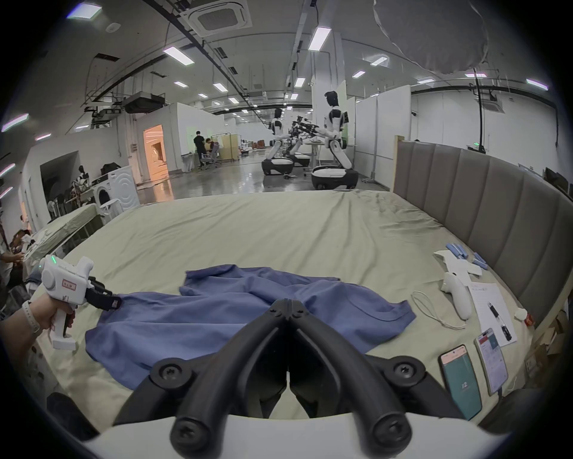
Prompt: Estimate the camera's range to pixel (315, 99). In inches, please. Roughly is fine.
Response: Roughly 186in from the viewpoint.

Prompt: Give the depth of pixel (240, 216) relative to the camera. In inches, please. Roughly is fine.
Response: Depth: 27in.

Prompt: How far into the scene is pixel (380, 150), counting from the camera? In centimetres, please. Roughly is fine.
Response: The camera is 263cm from pixel (380, 150).

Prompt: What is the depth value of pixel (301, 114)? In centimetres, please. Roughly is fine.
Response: Pixel (301, 114) sits about 674cm away.

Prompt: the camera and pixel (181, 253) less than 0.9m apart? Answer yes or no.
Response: yes

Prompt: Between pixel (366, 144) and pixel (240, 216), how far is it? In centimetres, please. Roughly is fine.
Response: Around 356cm.

